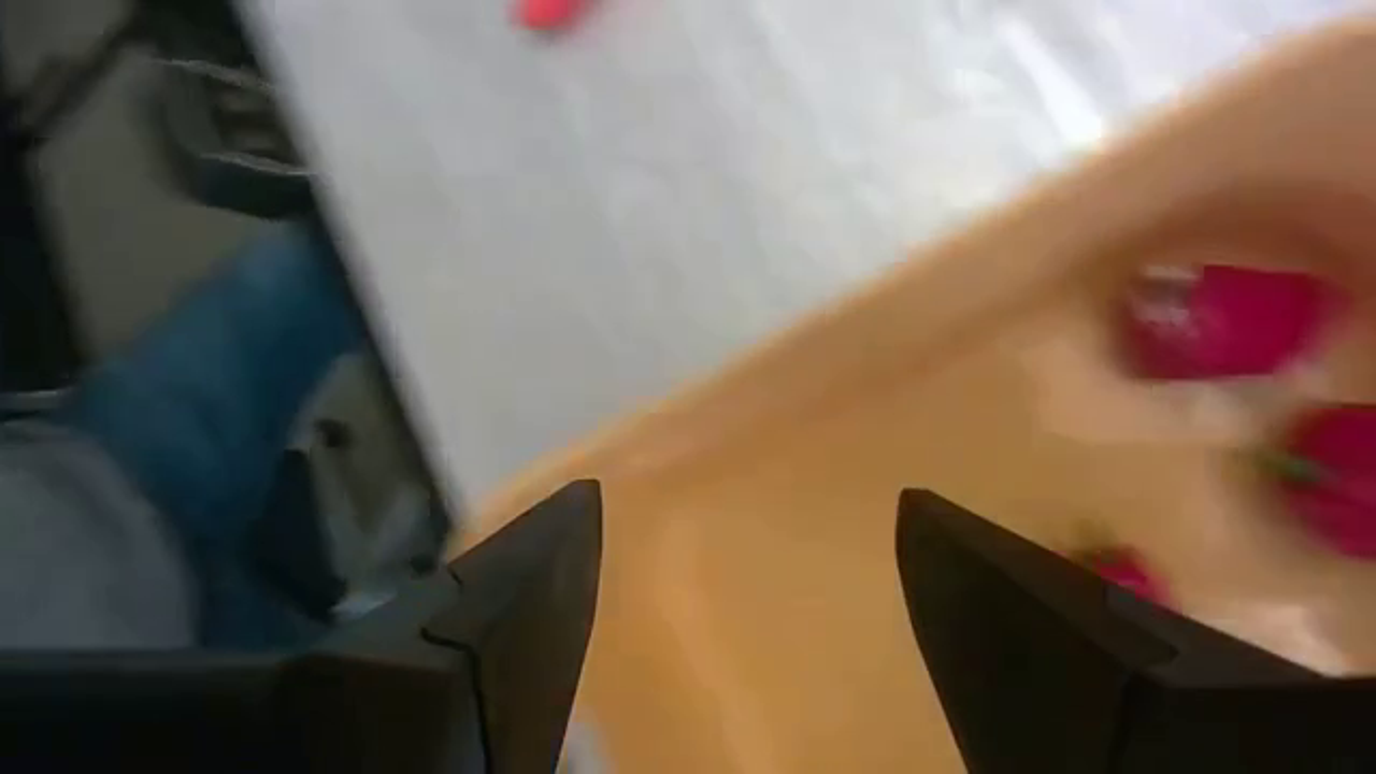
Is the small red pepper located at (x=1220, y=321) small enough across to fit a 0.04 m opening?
yes

